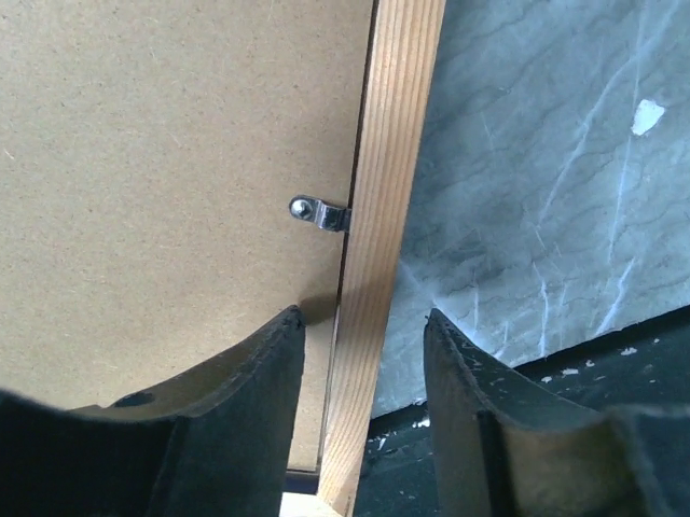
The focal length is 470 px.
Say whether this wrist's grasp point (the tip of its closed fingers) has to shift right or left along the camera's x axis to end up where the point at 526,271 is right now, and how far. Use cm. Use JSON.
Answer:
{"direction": "right", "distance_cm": 5.5}

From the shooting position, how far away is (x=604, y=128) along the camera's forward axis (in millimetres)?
130

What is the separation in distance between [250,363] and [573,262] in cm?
11.1

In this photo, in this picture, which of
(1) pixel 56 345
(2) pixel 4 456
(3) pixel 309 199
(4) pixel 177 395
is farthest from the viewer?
(1) pixel 56 345

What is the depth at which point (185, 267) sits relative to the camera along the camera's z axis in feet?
0.495

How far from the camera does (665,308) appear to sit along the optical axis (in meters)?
0.156

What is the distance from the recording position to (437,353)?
0.107m

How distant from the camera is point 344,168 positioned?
13.4cm

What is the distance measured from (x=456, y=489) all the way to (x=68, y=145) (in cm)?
13.3

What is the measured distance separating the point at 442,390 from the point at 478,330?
7.4 cm

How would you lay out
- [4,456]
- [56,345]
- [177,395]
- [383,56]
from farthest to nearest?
[56,345]
[383,56]
[177,395]
[4,456]

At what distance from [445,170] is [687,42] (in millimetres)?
73

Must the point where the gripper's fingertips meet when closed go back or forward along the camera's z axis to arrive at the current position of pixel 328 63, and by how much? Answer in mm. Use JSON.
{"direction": "back", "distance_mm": 28}

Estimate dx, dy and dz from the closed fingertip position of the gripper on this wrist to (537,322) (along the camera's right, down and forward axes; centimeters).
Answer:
(6.3, 0.5, 1.2)

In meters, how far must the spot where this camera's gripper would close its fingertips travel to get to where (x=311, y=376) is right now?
0.035

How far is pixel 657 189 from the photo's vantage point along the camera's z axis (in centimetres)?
13.7

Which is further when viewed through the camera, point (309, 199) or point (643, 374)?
point (643, 374)

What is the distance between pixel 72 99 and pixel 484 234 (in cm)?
12.4

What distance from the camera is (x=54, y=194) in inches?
5.62

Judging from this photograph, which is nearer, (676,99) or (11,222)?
(676,99)

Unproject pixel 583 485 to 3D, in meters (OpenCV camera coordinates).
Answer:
(0.019, 0.018, 0.036)

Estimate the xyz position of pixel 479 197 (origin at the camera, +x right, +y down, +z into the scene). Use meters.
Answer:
(0.042, -0.019, 0.142)

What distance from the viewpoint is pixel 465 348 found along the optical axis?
10.4 centimetres

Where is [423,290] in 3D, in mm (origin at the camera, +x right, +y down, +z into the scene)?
(27, 11, 158)

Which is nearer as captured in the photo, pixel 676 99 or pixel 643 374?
pixel 676 99

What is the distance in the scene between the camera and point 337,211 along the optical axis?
0.449ft

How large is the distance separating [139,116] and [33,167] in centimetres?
3.7
